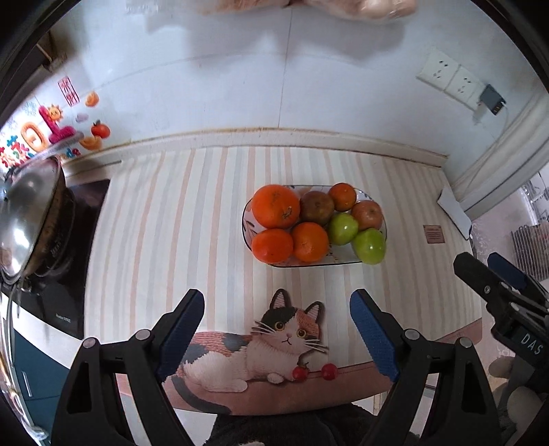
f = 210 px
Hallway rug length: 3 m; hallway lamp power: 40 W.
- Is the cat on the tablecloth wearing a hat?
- No, the cartoon cat has nothing on its head.
- Of the point near 455,211 and the red apple near 367,214, which lies nearer to the camera?
- the red apple
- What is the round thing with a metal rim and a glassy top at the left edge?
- A pan with a lid
- Find the distance between the point near 248,229 and the camera. A rough figure will do.
- approx. 359mm
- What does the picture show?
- A plate of oranges, green fruits and brownish fruits sits on a striped mat with a cartoon cat, with black gripper fingers in the foreground.
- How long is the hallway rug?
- The hallway rug is 3 m long.
